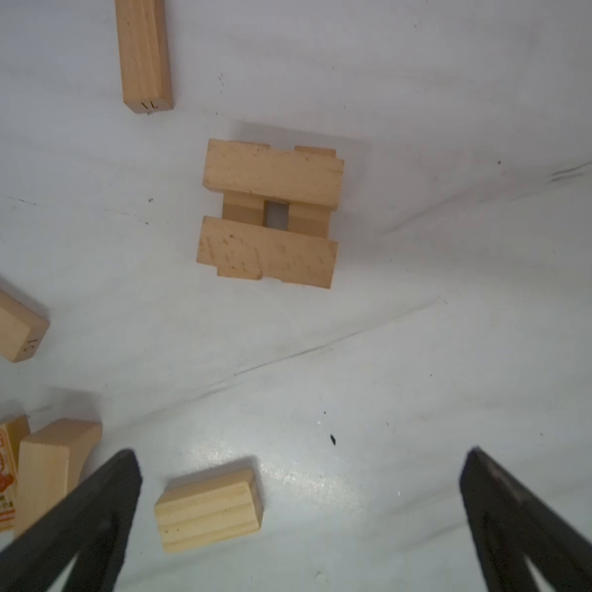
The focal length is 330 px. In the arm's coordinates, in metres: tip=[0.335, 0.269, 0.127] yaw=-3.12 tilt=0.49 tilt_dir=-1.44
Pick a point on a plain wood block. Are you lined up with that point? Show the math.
Plain wood block: at (150, 46)
Where the gripper would land: (304, 369)
Gap right in the image ≈ -0.091 m
Gap up in the image ≈ 0.180 m
Image right, in the arm's axes = (cos(yaw), sin(yaw)) = (cos(-3.12), sin(-3.12)) = (-1.000, -0.022)
Image up, in the arm's axes = (-sin(yaw), cos(yaw)) = (0.022, -1.000)
Move = gap right * image right + gap up * image up = -0.091 * (-1.000, -0.022) + 0.180 * (0.022, -1.000) = (0.095, -0.178) m
New position = tip + move = (0.335, 0.269) + (0.095, -0.178) = (0.430, 0.091) m
Distance to move = sqrt(0.095^2 + (-0.178)^2) = 0.202 m
Lined up (within 0.02 m)? 0.202 >= 0.02, so no
